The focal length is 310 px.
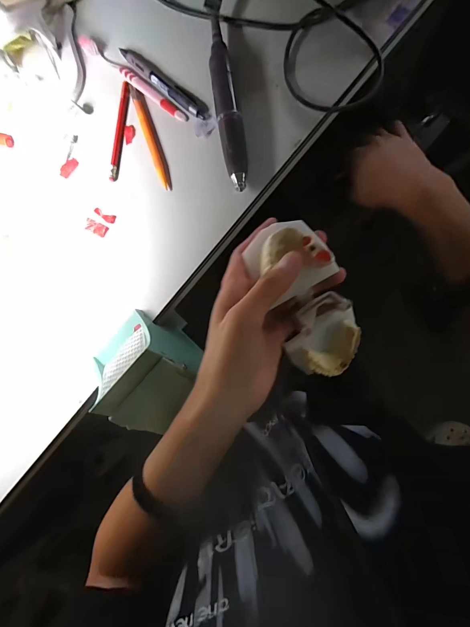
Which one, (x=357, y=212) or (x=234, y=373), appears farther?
(x=357, y=212)

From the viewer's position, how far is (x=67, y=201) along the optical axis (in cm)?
37.3

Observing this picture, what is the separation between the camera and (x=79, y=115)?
0.38 m

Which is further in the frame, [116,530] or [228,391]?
[116,530]

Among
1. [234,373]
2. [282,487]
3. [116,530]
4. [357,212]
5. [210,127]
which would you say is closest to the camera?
[234,373]

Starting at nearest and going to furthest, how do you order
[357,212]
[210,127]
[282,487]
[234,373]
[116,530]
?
1. [234,373]
2. [282,487]
3. [116,530]
4. [210,127]
5. [357,212]

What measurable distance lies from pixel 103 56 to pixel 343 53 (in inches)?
11.24

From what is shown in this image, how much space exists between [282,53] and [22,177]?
0.33 meters

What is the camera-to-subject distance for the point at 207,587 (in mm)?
251

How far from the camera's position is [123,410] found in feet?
0.94

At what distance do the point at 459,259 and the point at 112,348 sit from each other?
376 millimetres

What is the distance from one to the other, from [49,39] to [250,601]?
0.59 meters

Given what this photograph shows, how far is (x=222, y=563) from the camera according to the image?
26.5 cm

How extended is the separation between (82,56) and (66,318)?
0.33 metres

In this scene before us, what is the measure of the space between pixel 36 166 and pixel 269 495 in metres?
0.45

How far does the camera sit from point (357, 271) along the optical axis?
402 millimetres

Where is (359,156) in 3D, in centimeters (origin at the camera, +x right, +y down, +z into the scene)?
(15.1, -19.1, 38.0)

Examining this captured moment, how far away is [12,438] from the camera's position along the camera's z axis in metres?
0.41

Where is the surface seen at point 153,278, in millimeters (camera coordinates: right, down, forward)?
(-109, -47, 418)

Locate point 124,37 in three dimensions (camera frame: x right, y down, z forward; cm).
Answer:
(-13.1, -32.6, 37.0)

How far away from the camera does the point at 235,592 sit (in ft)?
0.78

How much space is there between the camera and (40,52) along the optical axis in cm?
37.8

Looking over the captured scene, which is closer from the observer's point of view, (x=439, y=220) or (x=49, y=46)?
(x=439, y=220)
